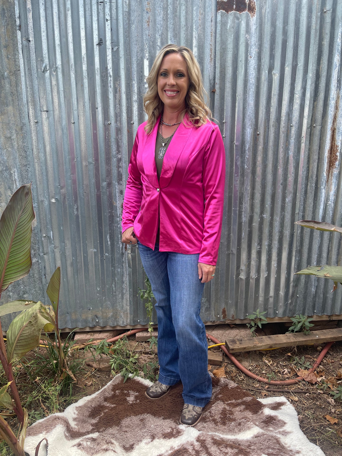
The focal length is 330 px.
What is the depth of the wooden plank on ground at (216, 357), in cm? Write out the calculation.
Edge pixels: (215, 351), (215, 365)
Actual size: about 11.6 cm
Size in the image = 365 - 351 = 14 px
Depth = focal length * actual size / size in the image = 330 * 11.6 / 14 = 273.4 cm
